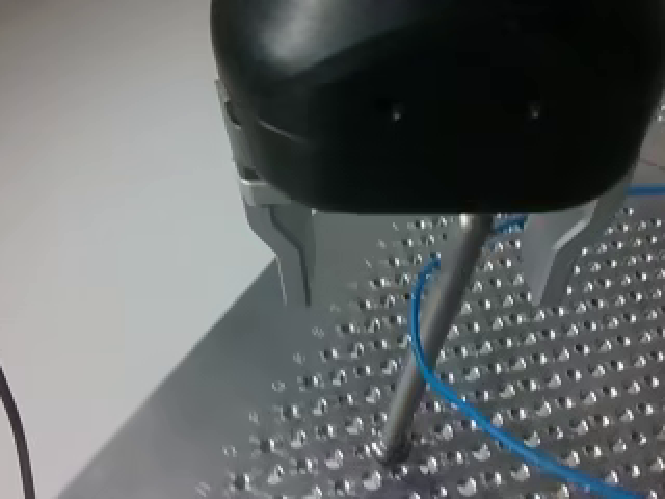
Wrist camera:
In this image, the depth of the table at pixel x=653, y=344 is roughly 35.7 centimetres.
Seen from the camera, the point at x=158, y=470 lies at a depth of 28.2 centimetres.
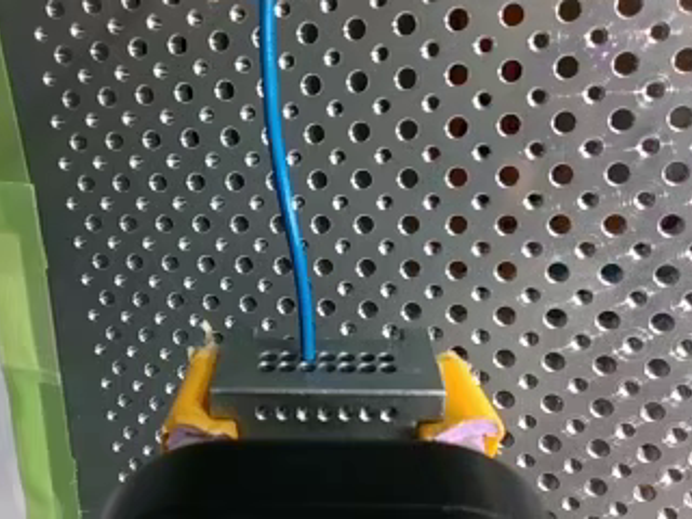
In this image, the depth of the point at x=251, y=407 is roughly 10.8 centimetres.
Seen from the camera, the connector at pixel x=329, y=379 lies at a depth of 10.9 centimetres.
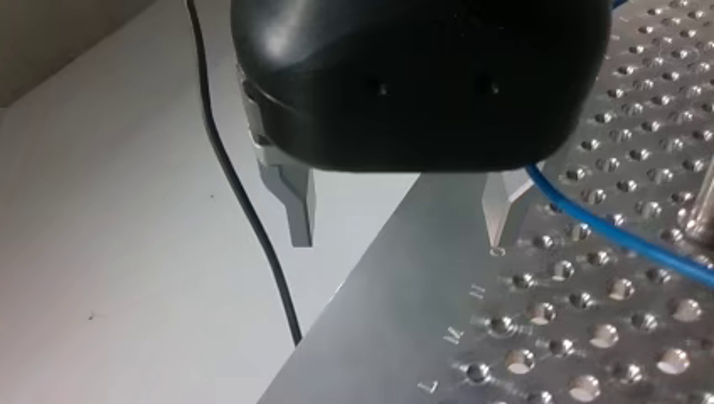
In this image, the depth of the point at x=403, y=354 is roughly 17.7 centimetres.
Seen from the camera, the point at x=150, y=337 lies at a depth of 106.0 centimetres.
